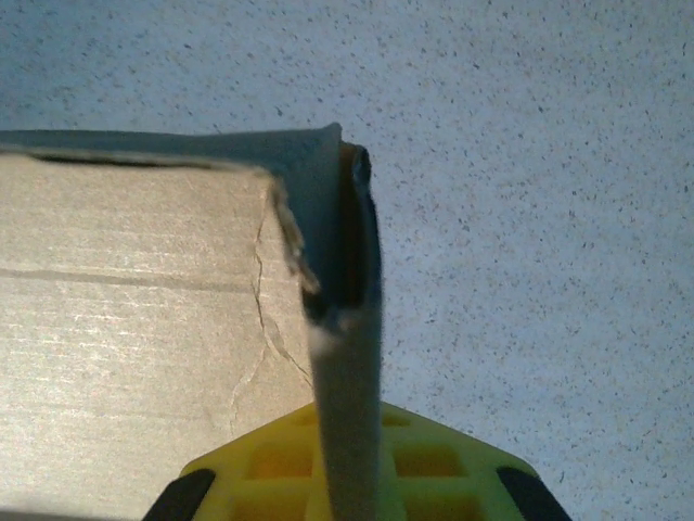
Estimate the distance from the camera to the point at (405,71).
11.6 inches
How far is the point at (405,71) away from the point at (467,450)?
11.1 inches
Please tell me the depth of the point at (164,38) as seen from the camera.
10.6 inches
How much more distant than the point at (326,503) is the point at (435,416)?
9.3 inches
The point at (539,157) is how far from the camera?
12.2 inches
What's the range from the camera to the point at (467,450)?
2.7 inches
